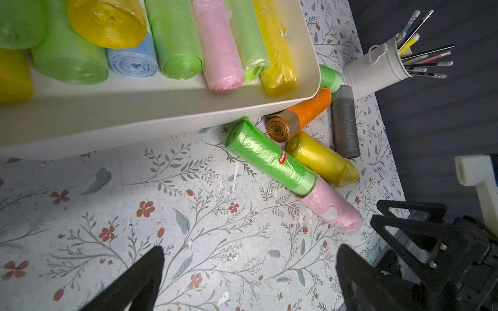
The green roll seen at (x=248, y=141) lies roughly 0.141 m from the fingertips.
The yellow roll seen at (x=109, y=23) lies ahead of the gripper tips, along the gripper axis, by 0.102 m.
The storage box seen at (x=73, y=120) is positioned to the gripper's left.
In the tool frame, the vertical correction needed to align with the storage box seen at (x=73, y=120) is 0.042 m up.
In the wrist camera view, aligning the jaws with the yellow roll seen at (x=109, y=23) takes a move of 0.108 m left and 0.113 m up.
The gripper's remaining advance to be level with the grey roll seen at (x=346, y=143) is 0.262 m.
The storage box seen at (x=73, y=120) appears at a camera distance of 0.164 m.
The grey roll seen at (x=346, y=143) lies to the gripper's right.
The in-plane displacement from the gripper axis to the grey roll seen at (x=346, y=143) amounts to 0.198 m right and 0.050 m down.
